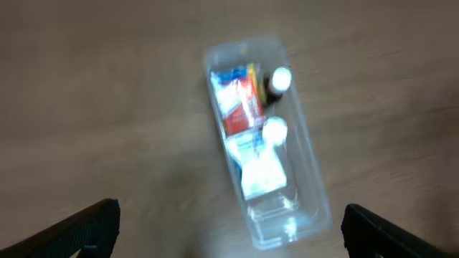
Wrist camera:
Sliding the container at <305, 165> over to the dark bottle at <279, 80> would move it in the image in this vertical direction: up.
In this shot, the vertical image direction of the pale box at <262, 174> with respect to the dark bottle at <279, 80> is down.
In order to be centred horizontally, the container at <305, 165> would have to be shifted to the left.
